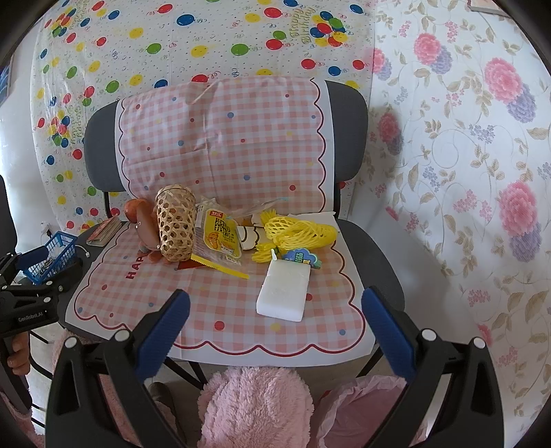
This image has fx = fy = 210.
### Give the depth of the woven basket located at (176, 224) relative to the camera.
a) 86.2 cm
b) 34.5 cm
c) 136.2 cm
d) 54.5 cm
b

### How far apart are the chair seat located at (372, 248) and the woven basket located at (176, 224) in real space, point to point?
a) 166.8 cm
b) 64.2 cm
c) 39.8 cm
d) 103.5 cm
c

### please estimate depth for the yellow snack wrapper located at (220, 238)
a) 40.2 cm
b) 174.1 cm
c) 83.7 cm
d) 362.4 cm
a

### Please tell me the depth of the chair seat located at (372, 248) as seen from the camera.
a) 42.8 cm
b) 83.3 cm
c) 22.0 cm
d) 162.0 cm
a

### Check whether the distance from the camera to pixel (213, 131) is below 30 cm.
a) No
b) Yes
a

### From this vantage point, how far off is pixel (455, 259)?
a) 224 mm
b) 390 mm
b

